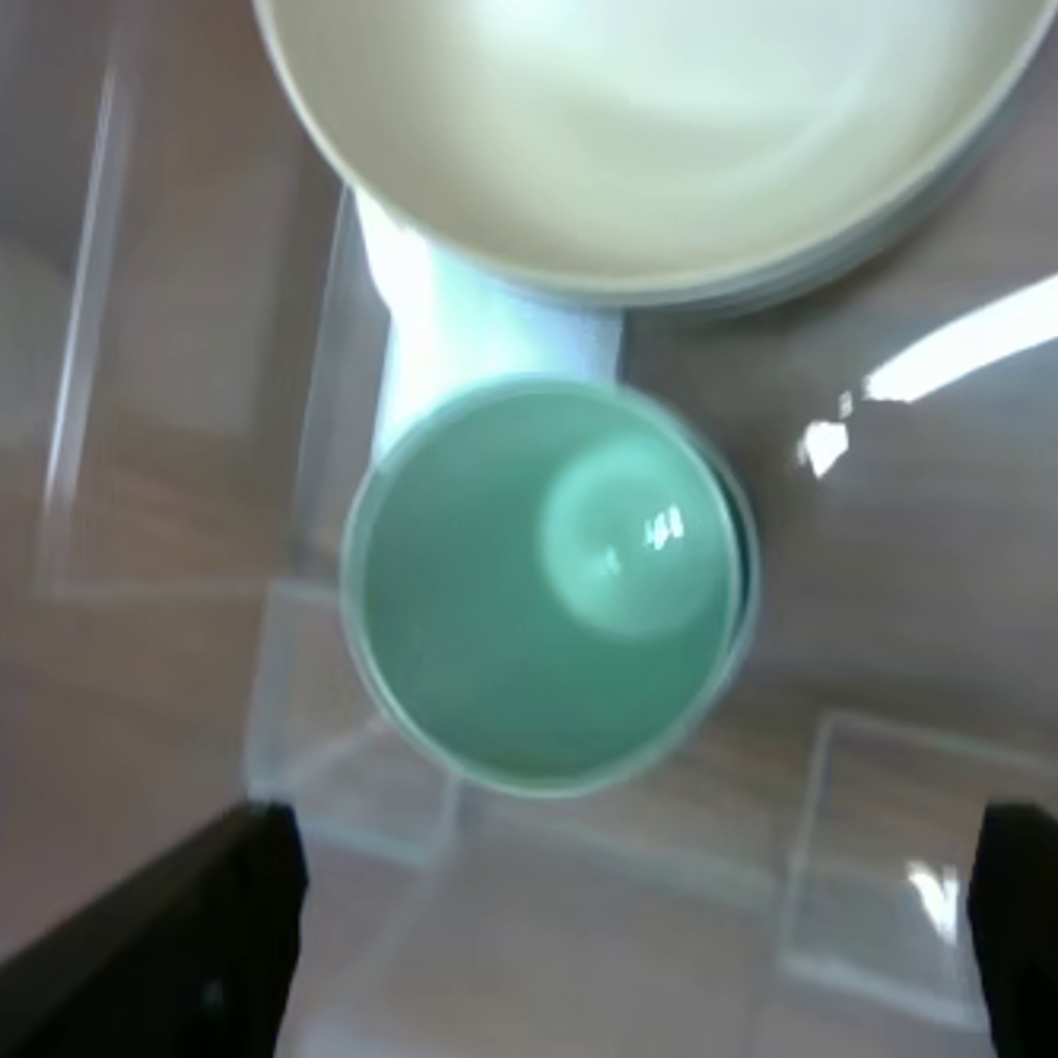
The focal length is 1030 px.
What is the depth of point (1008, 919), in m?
0.085
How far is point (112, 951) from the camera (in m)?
0.065
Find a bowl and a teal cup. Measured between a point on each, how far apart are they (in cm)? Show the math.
Bowl: pixel (646, 100), depth ≈ 26.4 cm
Teal cup: pixel (548, 570), depth ≈ 26.8 cm
Difference across the image ≈ 12.4 cm
Depth difference = 26.8 - 26.4 = 0.4 cm
Total distance = √(difference across the image² + depth difference²) = √(12.4² + 0.4²) = 12.4 cm
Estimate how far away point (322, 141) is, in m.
0.213
